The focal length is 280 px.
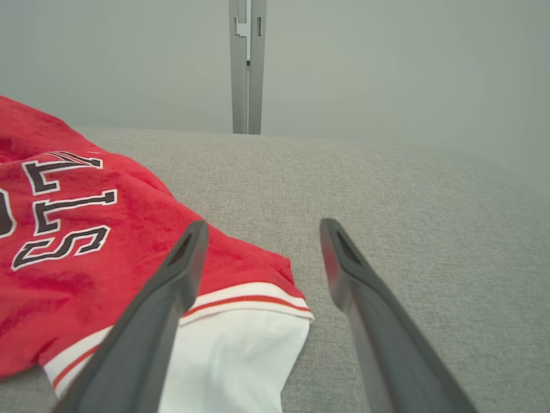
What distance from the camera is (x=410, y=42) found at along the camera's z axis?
2.010ft

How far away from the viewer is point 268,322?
15.8cm

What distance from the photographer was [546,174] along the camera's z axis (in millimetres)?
770

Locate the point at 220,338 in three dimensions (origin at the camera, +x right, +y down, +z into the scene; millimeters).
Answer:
(-29, 70, 147)

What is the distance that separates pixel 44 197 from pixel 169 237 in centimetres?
11.1

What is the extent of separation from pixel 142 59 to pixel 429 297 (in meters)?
0.724

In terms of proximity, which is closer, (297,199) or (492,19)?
(297,199)

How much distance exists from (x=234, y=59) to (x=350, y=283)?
0.674m

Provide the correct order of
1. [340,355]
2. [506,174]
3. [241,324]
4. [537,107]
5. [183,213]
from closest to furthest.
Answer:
[241,324], [340,355], [183,213], [506,174], [537,107]

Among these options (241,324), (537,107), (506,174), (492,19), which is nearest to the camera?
(241,324)

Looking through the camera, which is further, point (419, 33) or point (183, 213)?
point (419, 33)

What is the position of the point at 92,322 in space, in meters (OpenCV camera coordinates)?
(-0.106, 0.067, 0.154)

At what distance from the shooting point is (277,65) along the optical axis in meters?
0.648

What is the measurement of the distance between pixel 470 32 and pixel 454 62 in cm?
5.9

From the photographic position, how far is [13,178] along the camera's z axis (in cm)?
19.8

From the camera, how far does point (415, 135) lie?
731mm

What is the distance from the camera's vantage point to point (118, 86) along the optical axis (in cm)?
66.6

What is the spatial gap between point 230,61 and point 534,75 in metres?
0.673

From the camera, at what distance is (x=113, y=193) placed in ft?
0.702

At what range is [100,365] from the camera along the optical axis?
53mm

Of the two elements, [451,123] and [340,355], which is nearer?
[340,355]

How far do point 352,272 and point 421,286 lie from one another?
16.9 centimetres

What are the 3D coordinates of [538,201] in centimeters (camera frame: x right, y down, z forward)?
(31.5, -0.7, 35.1)
